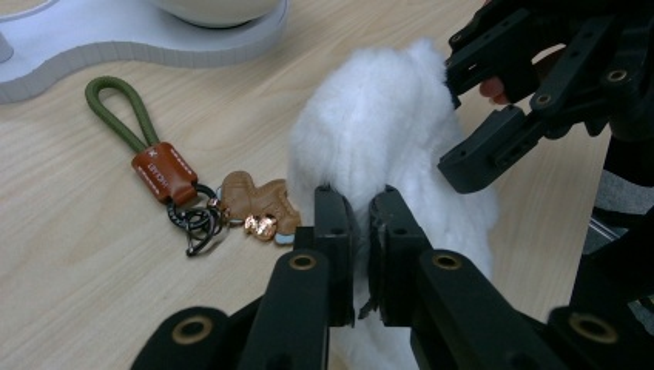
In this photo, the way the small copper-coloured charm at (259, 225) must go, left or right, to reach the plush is right.
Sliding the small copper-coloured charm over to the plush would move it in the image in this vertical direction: up.
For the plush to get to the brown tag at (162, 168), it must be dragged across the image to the left.
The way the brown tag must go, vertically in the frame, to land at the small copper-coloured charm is down.
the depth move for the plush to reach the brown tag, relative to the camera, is farther
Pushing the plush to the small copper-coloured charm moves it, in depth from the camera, farther
